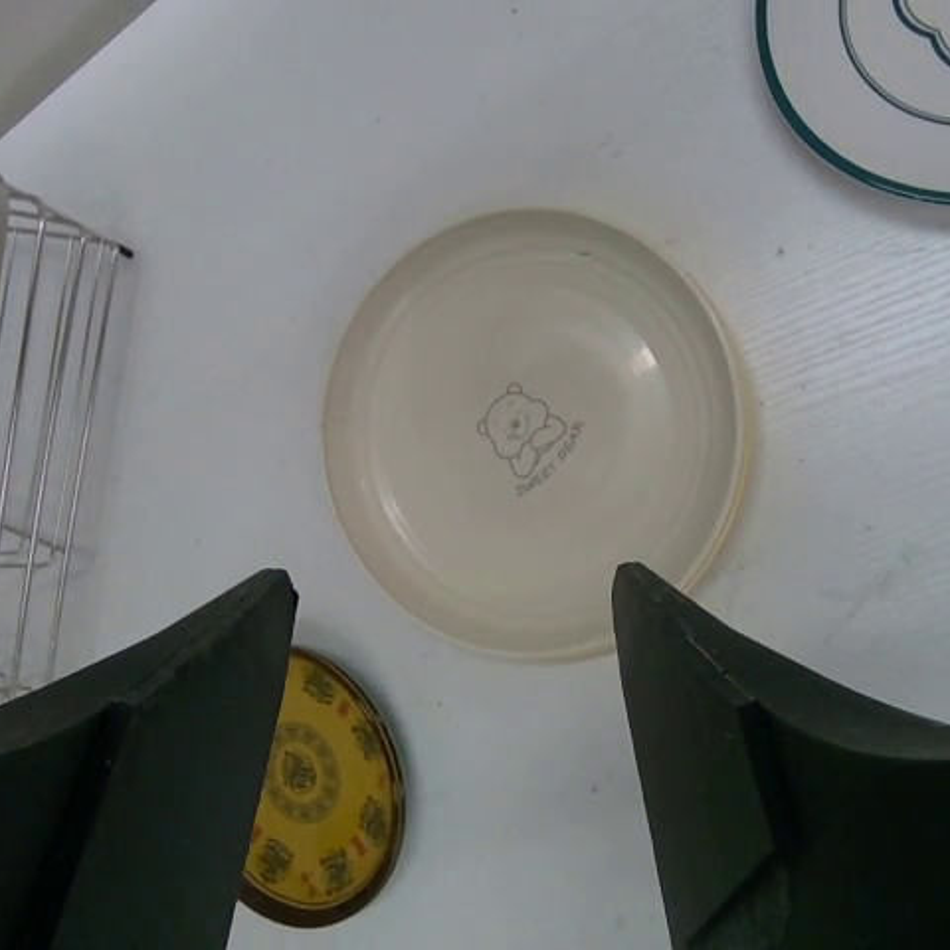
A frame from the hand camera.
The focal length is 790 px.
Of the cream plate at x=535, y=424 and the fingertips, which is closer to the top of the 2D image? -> The cream plate at x=535, y=424
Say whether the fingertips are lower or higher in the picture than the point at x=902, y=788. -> Higher
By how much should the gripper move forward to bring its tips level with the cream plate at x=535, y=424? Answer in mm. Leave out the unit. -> 172
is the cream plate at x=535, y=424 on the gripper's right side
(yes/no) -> Yes
